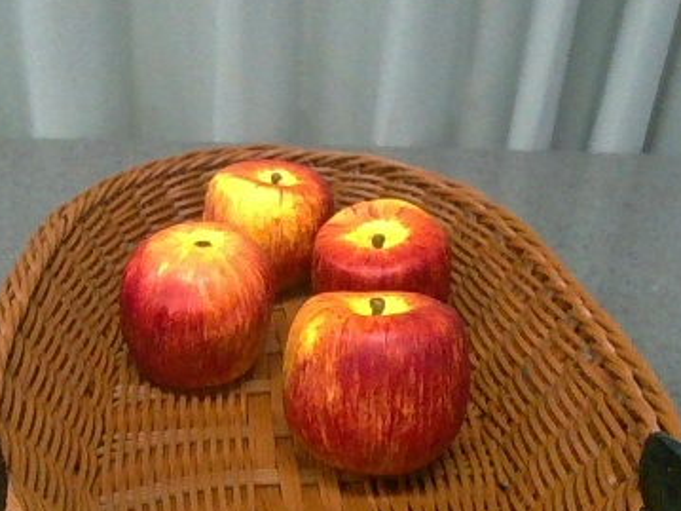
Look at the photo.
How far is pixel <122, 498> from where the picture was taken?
26.8 cm.
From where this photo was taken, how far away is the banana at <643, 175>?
Not in the image.
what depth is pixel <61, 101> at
63.9 cm.
